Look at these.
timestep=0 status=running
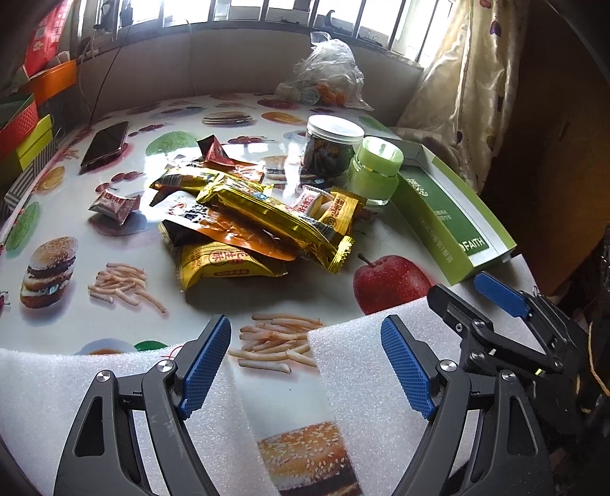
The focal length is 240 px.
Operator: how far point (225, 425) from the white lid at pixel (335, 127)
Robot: Roughly 30 cm in a straight line.
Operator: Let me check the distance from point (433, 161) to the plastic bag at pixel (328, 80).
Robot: It's about 32 cm.
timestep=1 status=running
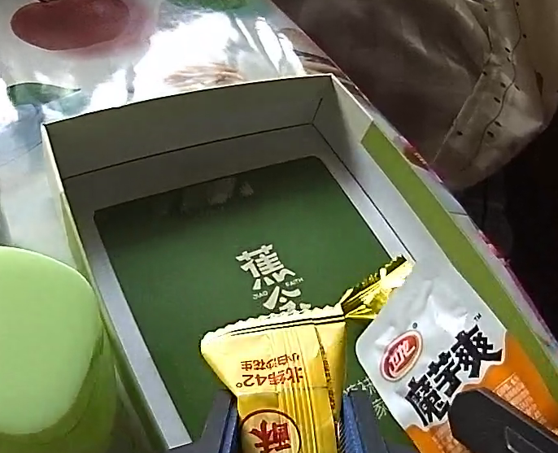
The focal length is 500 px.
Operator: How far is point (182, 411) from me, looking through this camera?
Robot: Estimated at 17 cm.
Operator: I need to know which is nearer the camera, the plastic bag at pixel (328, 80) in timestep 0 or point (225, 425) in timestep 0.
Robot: Pretty sure it's point (225, 425) in timestep 0.
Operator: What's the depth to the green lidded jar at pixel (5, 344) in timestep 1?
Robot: It's about 11 cm away.
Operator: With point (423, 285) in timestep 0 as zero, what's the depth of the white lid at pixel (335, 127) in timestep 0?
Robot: It's 5 cm farther away.
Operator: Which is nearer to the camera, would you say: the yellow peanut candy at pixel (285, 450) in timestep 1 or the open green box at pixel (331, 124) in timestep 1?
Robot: It looks like the yellow peanut candy is nearer.
